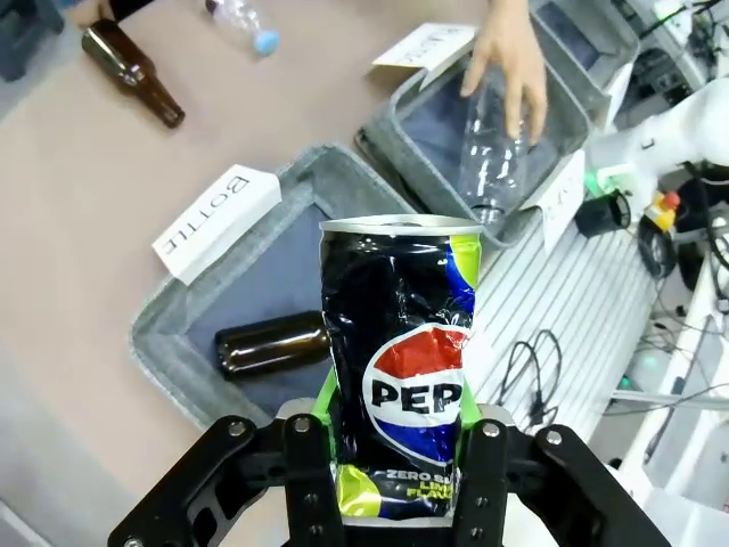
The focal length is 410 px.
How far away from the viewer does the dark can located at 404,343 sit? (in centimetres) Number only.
11.4

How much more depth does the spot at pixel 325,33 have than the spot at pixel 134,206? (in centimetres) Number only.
9.2

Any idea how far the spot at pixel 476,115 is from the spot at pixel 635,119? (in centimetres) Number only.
189.8

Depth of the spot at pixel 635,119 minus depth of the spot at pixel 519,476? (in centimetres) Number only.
168.5

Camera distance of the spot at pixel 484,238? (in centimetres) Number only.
45.0

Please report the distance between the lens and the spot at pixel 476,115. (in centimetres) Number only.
55.4

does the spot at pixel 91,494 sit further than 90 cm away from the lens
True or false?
false

